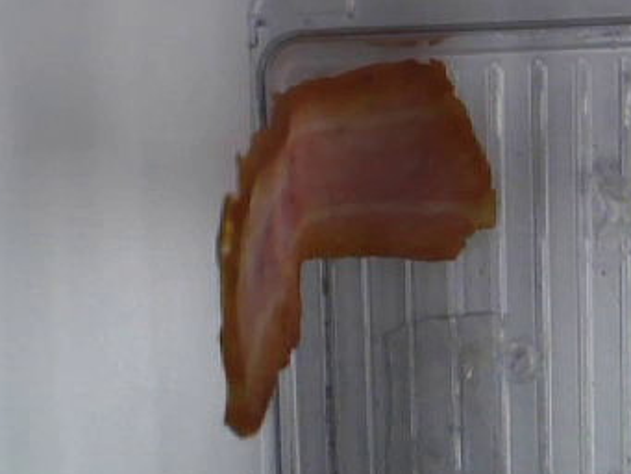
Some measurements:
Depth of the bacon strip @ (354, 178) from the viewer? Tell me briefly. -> Roughly 22.6 cm from the viewpoint.
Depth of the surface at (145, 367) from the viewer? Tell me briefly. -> Roughly 23.4 cm from the viewpoint.
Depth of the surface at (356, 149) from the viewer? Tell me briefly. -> Roughly 22.4 cm from the viewpoint.
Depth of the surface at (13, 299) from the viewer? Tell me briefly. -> Roughly 22.8 cm from the viewpoint.
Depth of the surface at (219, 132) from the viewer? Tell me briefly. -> Roughly 22.5 cm from the viewpoint.
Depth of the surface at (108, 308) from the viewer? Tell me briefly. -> Roughly 23.1 cm from the viewpoint.
